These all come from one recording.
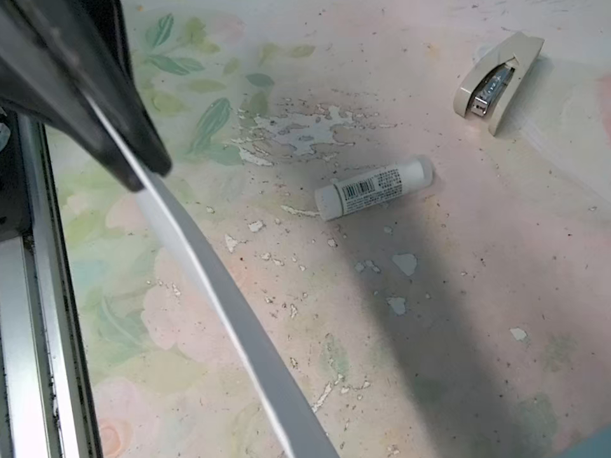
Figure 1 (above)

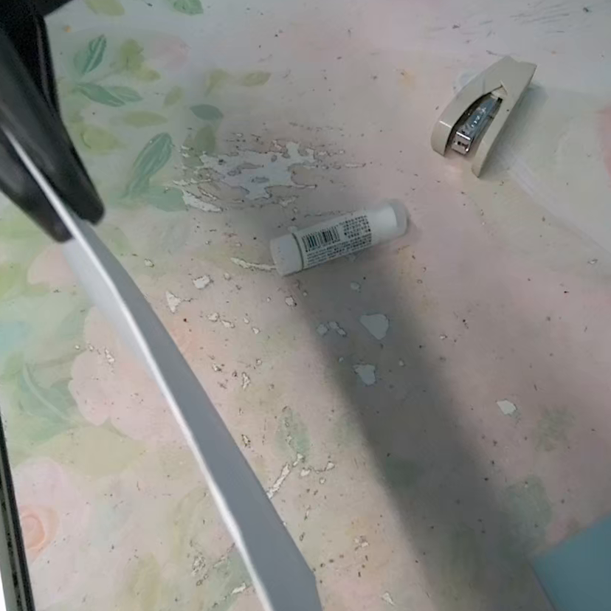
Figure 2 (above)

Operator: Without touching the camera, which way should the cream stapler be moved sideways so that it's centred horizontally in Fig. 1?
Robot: Left.
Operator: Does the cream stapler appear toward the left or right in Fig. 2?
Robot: Right.
